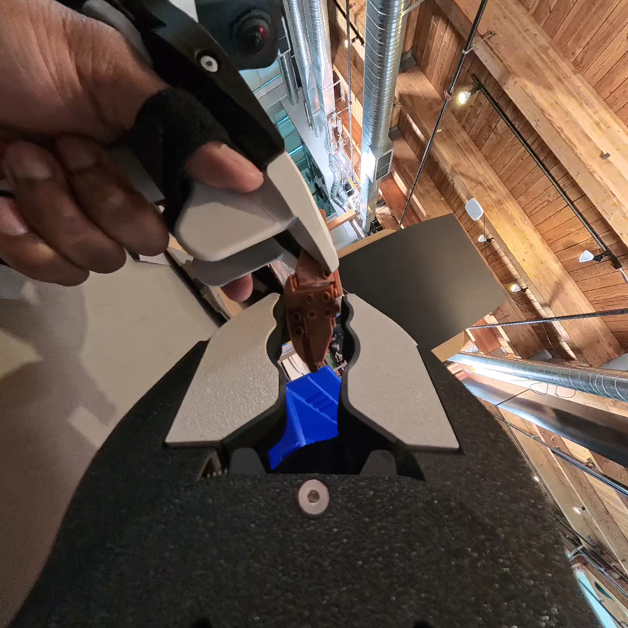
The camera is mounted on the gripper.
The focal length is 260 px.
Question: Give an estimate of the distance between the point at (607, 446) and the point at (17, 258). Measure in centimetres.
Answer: 405.8

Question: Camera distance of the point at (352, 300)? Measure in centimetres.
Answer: 12.0

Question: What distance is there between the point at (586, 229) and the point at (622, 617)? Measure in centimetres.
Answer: 649.5

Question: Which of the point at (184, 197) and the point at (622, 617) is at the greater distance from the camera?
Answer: point at (622, 617)

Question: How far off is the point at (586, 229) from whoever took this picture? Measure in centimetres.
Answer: 257.8

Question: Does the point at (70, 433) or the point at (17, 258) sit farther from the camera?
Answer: point at (70, 433)

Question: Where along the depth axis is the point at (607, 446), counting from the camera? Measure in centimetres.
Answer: 255.2

